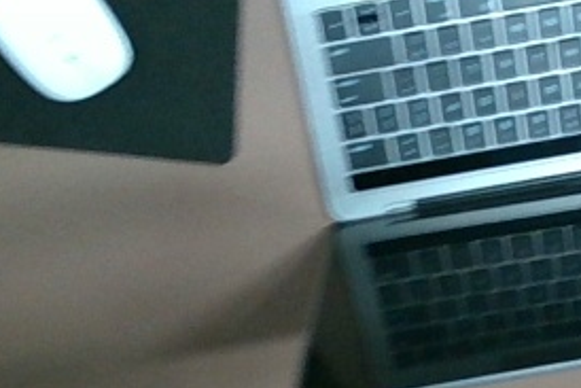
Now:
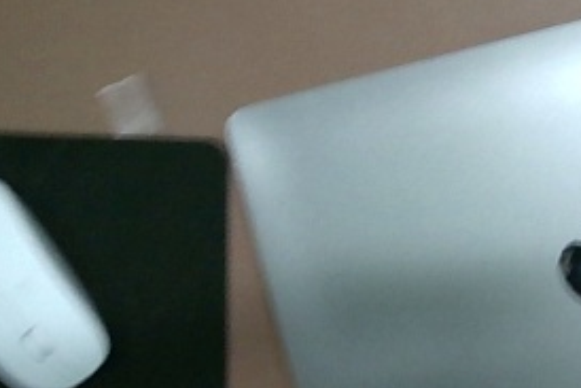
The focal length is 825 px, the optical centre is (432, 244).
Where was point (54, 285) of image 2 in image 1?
out of view
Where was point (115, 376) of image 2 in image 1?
[134, 86]
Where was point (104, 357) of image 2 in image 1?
[128, 65]
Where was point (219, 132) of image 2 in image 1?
out of view
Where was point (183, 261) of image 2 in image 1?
out of view
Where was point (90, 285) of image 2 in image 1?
out of view
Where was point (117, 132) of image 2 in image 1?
out of view
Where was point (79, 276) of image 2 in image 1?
out of view
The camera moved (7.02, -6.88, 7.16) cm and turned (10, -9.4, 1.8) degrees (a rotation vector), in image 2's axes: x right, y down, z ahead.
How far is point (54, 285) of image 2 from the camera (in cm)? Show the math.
Match in image 1: out of view, so can't triangulate
Depth by eye ≈ 39.7 cm
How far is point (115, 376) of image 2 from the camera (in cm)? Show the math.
Match in image 1: (134, 86)
Lens distortion: small
Without the rotation = (134, 86) rotated by (-10, 9.4, -1.8) degrees = (281, 243)
Disparity in x = 281 - 115 = 166 px
Pixels from centre = 281 - 432 = -151 px
Depth = (focal length · move right - pixels from centre · move ahead) / disparity = (825 · 7.02 - (-151) · 7.16) / 166 = (5791.5 - (-1081.16)) / 166 = 6872.66 / 166 = 41.4 cm
